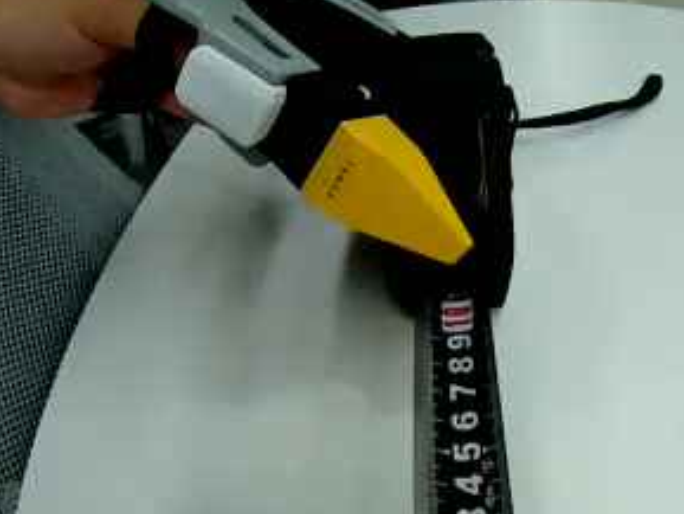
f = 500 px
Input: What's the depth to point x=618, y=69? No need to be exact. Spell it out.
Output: Twelve inches
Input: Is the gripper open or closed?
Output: The gripper's state is hard to tell, as only one yellow fingertip is clearly visible beside the black object.
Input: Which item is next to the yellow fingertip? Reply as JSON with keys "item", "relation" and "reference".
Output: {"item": "black tape measure", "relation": "next to", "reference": "yellow fingertip"}
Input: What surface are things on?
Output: They are on a smooth white tabletop with a curved edge.
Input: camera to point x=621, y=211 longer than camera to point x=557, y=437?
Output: Yes
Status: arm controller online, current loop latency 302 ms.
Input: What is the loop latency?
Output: The loop latency is 302 ms.
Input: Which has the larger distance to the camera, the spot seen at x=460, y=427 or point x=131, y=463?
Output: Point x=131, y=463
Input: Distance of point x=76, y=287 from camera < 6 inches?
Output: No
